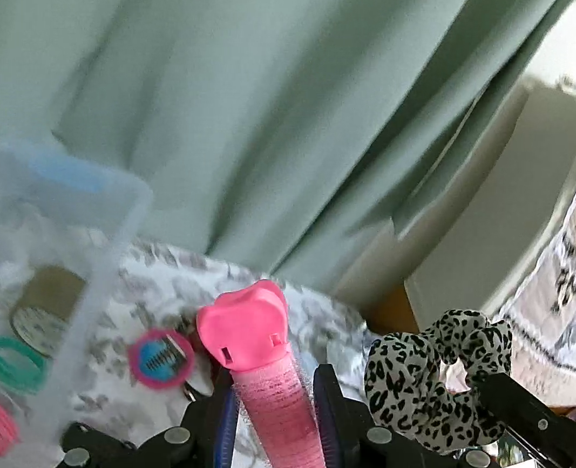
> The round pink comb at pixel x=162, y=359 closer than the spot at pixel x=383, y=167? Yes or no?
Yes
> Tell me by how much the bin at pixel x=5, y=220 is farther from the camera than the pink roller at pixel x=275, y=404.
Depth difference is 19.2 cm.
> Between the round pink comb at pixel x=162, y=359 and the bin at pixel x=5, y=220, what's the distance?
It's about 26.0 cm.
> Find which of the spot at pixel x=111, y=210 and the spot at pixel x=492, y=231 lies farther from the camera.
I think the spot at pixel x=492, y=231.
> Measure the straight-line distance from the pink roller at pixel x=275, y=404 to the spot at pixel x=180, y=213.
Best guess: 39.9 cm.
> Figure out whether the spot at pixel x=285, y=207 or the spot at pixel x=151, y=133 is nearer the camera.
Looks like the spot at pixel x=151, y=133.
